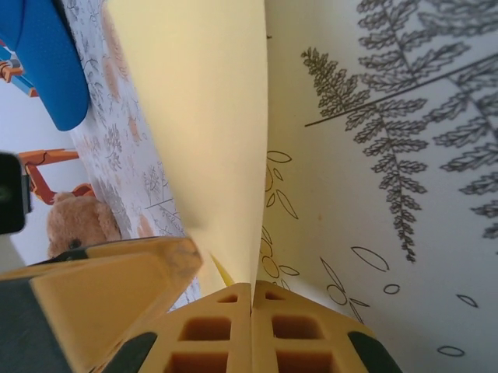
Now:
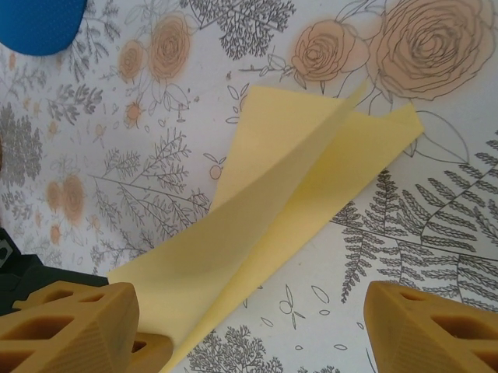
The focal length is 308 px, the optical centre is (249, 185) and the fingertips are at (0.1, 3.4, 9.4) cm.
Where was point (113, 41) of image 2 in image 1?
[98, 71]
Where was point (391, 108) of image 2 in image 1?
out of view
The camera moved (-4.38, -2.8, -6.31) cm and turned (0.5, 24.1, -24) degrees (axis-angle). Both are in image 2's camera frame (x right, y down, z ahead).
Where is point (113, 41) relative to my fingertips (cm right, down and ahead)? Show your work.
In image 1: (98, 71)
Lens distortion: small
With the camera's turn undone = (98, 71) rotated by (-0.5, -24.1, 24) degrees = (-20, -64)
Shift in x = -20 - 113 = -133 px
Pixels from centre = -20 - 249 = -269 px
Depth = (focal length * move right - pixels from centre * move ahead) / shift = (308 * (-4.38) - (-269) * (-6.31)) / (-133) = (-1349.04 - 1697.39) / (-133) = -3046.43 / (-133) = 22.9 cm
Right of the camera ≈ -10.3 cm
Down from the camera ≈ -10.9 cm
From the fingertips = (right, down, depth) - fingertips = (-10.3, -10.9, 22.9) - (0.1, 3.4, 9.4) = (-10.4, -14.3, 13.5) cm
Between the fingers? no
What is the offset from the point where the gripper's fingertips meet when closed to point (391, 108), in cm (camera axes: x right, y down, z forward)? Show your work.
In image 1: out of view, so can't triangulate
Depth by eye ≈ 11.8 cm
Right of the camera = (x - centre x) * depth / focal length = (391 - 249) * 11.8 / 308 = 5.4 cm
Down from the camera = (y - centre y) * depth / focal length = (108 - 185) * 11.8 / 308 = -3.0 cm
From the fingertips = (right, down, depth) - fingertips = (5.4, -3.0, 11.8) - (0.1, 3.4, 9.4) = (5.3, -6.4, 2.4) cm
Between the fingers? no
